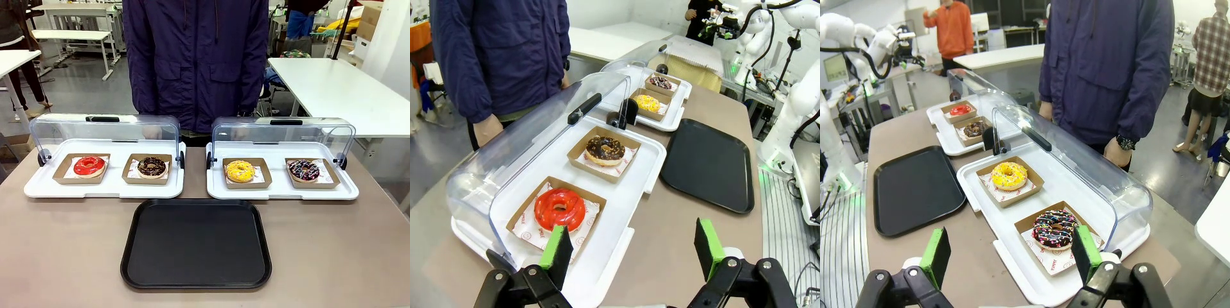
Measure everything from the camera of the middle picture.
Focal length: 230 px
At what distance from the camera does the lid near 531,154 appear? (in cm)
It's roughly 27.3 cm from the lens.
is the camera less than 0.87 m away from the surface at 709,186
yes
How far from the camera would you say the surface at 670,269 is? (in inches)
I'd estimate 15.0 in.
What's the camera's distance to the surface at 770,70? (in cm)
It's about 236.6 cm away.
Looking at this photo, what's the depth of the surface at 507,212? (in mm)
Close to 405 mm.
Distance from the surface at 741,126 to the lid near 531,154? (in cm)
The distance is about 83.2 cm.
